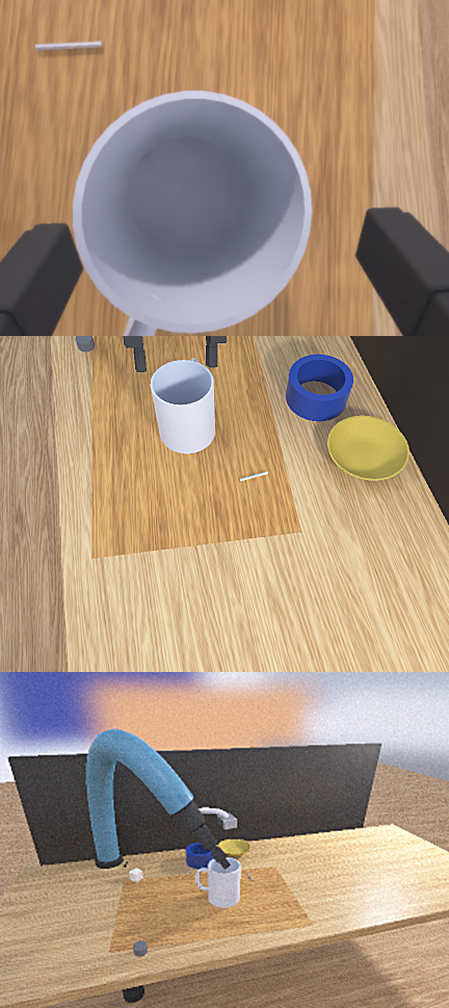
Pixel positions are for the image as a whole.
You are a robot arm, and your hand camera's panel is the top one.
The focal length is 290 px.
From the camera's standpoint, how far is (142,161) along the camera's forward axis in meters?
0.203

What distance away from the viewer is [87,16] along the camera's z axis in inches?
8.01

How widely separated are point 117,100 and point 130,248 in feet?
0.361

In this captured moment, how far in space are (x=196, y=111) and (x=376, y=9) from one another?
8.48 inches

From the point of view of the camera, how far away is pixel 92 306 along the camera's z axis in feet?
0.650

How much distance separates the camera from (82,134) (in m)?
0.200

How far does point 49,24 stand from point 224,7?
0.427 feet

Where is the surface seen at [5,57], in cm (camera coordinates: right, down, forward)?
(-15.3, -7.8, 19.3)

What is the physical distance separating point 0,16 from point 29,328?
224 mm

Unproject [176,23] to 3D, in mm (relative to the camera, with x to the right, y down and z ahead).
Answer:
(-37, -111, 215)

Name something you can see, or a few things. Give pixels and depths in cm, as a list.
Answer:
- mug (190, 215): 20.8 cm

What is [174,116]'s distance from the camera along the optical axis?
0.134 meters

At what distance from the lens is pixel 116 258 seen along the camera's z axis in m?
0.125

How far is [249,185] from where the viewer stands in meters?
0.192

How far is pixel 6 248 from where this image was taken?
18.9 cm
